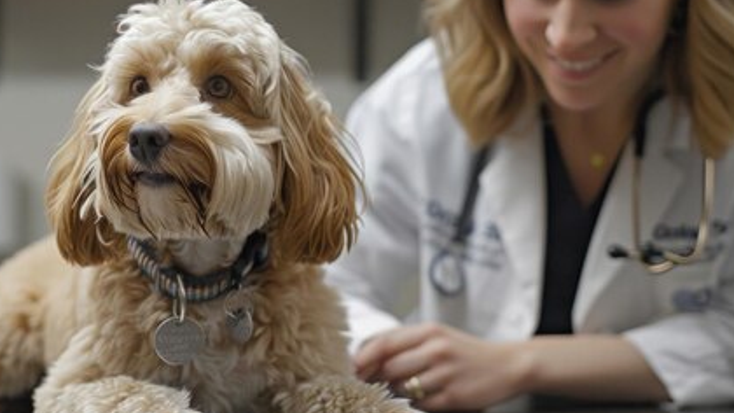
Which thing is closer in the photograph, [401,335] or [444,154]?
[401,335]

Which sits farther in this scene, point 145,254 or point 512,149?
point 512,149

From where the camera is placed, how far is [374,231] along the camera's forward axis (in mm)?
1649

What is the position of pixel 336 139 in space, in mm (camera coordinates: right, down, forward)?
(-26, -58, 1072)

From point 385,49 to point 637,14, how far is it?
1.53 metres

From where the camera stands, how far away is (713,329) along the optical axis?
4.94 feet

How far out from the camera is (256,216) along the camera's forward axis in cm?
100

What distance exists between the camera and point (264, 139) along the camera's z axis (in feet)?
3.29

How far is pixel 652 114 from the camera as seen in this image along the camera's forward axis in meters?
1.55

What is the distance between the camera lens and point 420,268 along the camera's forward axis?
1.70 meters

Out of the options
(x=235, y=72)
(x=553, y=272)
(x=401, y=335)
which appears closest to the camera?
(x=235, y=72)

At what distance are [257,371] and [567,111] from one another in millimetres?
685

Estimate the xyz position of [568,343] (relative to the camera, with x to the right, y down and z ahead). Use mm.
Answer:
(231, 157, 1435)

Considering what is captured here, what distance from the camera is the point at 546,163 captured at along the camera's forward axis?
63.2 inches

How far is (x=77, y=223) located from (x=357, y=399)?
0.27 m

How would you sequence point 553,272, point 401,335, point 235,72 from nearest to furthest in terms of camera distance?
point 235,72, point 401,335, point 553,272

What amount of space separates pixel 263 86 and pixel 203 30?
0.07 meters

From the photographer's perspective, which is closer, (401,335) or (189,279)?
(189,279)

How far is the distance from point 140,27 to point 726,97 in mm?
768

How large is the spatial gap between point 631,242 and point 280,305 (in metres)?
0.59

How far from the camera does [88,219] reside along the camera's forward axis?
1026 millimetres

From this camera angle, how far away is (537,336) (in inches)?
60.3

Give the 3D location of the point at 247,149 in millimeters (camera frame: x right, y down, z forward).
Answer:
(-93, -44, 971)
